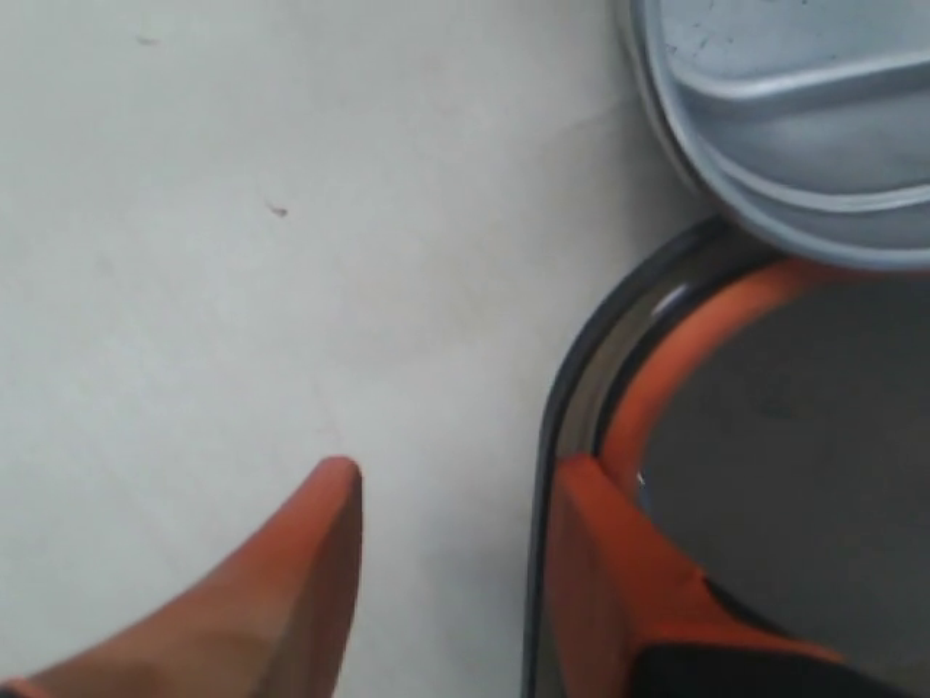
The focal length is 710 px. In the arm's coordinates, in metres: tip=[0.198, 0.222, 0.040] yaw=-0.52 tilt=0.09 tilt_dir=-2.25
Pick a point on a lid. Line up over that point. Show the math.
Lid: at (802, 76)
Spot straight below the gripper: (461, 361)
Offset right in the picture ≈ 0.059 m
Offset up in the picture ≈ 0.066 m
Picture right, in the arm's axes = (cos(yaw), sin(yaw)) = (cos(-0.52), sin(-0.52)) = (0.868, -0.497)
Picture up, in the arm's axes = (-sin(yaw), cos(yaw)) = (0.497, 0.868)
Move = offset right · picture right + offset up · picture up = 0.059 · (0.868, -0.497) + 0.066 · (0.497, 0.868) = (0.084, 0.028) m
New position = tip + move = (0.198, 0.222) + (0.084, 0.028) = (0.282, 0.250) m
Length of the move = √(0.084² + 0.028²) = 0.089 m
Lined up before moving (within 0.02 m)? 0.089 ≥ 0.02, so no
